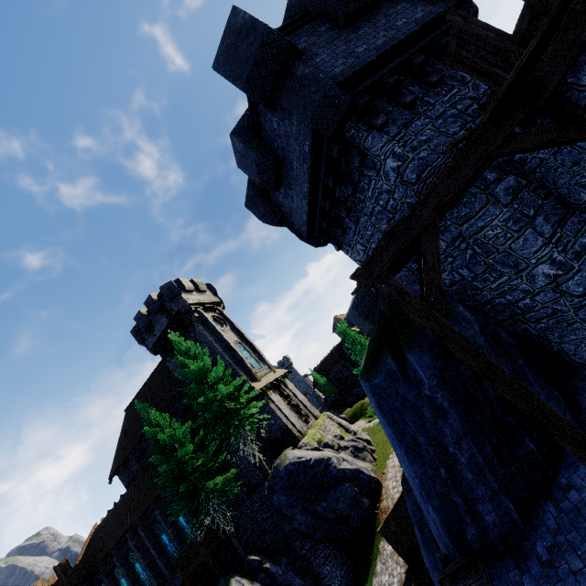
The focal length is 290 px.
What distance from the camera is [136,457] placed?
32.3 m

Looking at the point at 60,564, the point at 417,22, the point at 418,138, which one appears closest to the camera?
the point at 418,138

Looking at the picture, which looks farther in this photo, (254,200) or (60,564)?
(60,564)

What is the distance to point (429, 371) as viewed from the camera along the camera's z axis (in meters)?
5.90

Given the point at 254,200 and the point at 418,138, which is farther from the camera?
the point at 254,200

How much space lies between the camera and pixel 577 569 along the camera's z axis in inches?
161

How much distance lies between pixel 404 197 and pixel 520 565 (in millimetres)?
7090

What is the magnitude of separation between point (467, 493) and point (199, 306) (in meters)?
28.9

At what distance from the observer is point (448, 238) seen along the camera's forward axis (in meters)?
6.73

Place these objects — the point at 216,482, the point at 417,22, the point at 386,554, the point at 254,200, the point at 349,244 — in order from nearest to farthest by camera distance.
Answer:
the point at 417,22, the point at 349,244, the point at 254,200, the point at 386,554, the point at 216,482

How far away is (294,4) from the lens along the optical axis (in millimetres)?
7703

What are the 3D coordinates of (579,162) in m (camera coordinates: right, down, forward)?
(4.58, -2.09, 4.69)

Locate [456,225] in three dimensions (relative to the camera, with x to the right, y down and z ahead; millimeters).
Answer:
(3523, -1451, 6316)

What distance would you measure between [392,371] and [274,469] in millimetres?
17335

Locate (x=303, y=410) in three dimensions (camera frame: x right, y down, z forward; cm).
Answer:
(102, 1141, 2841)

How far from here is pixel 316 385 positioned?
2677 inches

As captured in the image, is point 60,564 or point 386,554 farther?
point 60,564

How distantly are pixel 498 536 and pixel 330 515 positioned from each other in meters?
17.2

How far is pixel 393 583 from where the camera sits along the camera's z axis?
14844 millimetres

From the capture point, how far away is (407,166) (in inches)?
247

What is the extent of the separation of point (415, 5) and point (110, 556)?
146 feet

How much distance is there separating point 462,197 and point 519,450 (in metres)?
5.02

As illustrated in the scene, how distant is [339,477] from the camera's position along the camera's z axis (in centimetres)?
1997
